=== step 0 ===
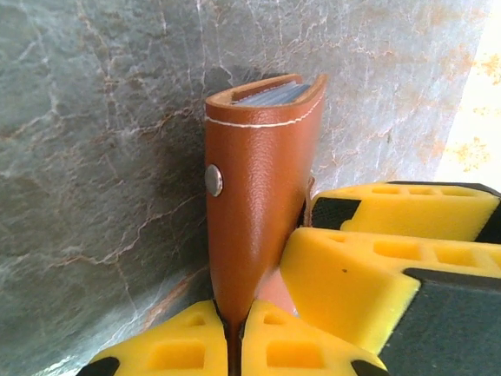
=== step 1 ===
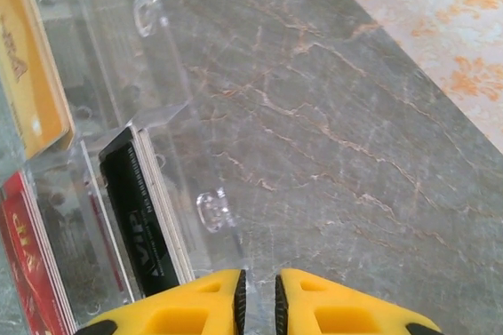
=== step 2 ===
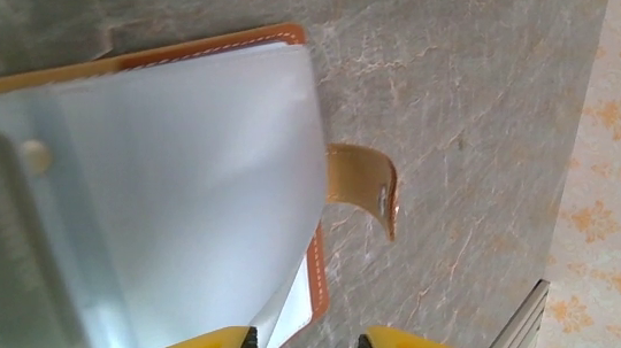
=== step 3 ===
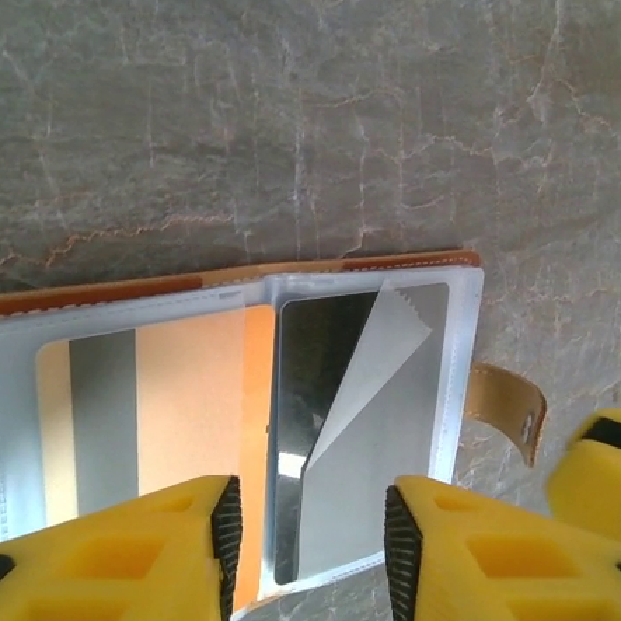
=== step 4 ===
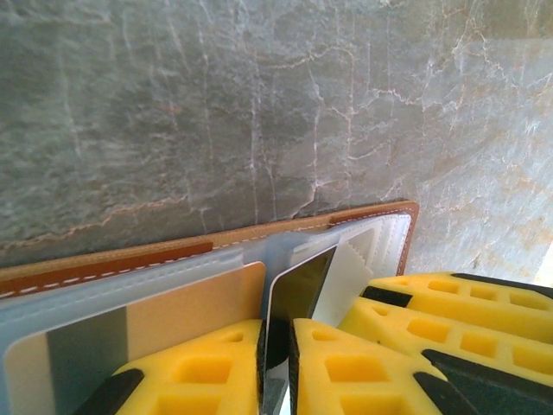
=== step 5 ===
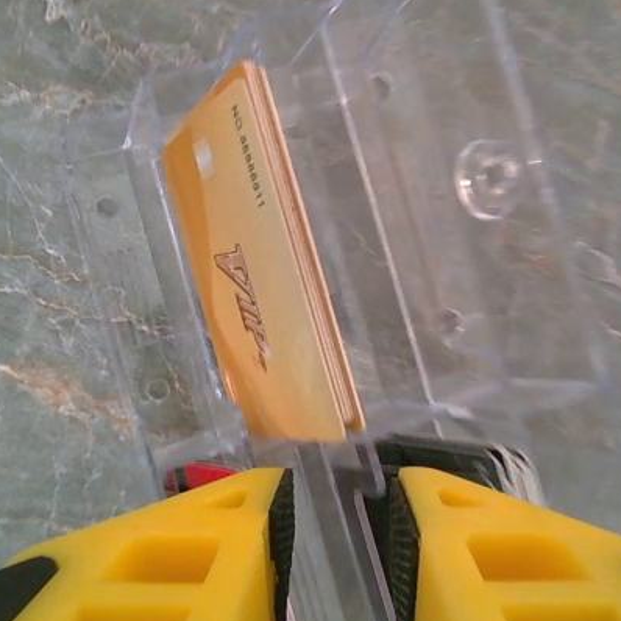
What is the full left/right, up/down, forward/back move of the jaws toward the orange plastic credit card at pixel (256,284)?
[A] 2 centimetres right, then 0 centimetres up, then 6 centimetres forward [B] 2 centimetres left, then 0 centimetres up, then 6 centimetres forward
B
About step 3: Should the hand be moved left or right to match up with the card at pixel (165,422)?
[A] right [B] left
B
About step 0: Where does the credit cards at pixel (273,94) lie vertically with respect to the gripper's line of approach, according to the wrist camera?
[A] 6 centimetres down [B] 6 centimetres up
B
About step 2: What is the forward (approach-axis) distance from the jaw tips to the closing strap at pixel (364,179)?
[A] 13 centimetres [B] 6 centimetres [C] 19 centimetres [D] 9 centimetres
B
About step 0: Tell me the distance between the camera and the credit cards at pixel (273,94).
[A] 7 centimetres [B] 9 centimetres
B
